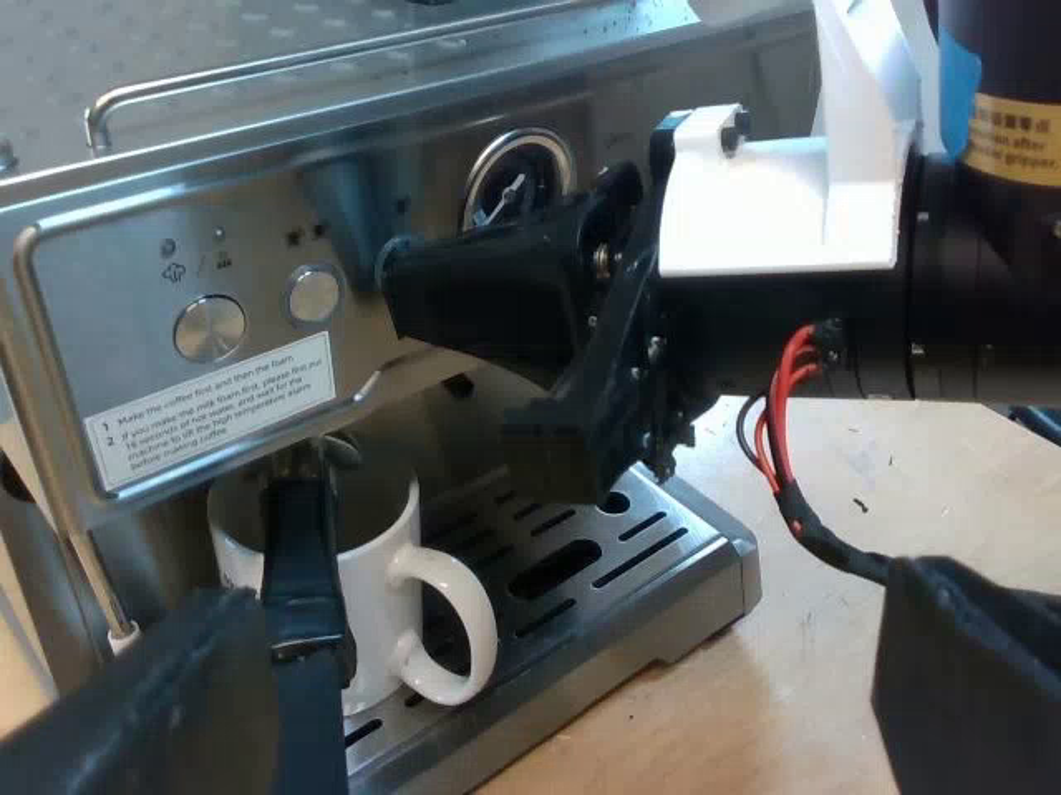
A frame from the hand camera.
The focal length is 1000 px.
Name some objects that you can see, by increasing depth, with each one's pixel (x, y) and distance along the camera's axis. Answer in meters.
- silver espresso machine: [203, 202], 0.243 m
- white mug: [382, 562], 0.380 m

